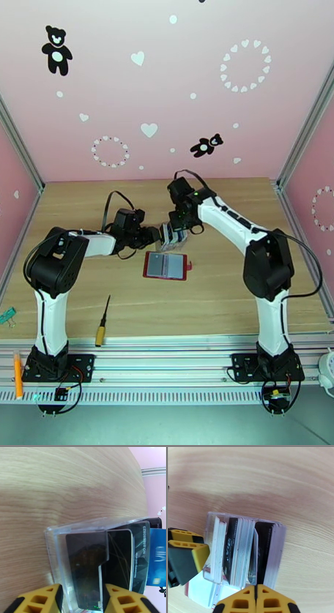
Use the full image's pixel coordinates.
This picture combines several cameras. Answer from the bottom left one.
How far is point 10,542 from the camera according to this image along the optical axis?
0.067m

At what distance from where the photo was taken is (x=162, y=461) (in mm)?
392

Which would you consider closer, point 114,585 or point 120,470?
point 114,585

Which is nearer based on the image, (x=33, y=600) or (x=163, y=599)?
(x=33, y=600)

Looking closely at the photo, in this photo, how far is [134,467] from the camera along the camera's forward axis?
356mm

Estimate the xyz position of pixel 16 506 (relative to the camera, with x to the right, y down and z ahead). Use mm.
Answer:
(-47, -17, 71)

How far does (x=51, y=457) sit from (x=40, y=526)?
67 mm

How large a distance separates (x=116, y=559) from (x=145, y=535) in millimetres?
40

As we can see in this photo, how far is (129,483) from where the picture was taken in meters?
0.267

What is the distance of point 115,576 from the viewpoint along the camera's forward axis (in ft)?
0.282

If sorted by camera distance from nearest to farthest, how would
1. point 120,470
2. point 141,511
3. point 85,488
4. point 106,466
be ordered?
point 85,488 → point 106,466 → point 120,470 → point 141,511

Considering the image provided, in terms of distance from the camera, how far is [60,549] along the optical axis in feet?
0.312

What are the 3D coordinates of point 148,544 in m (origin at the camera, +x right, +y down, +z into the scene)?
(0.065, 0.014, 0.099)

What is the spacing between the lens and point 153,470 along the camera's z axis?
0.492 m

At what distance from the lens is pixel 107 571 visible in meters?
0.087

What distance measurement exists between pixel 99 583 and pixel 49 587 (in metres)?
0.039

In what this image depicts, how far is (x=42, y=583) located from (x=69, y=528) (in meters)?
0.054
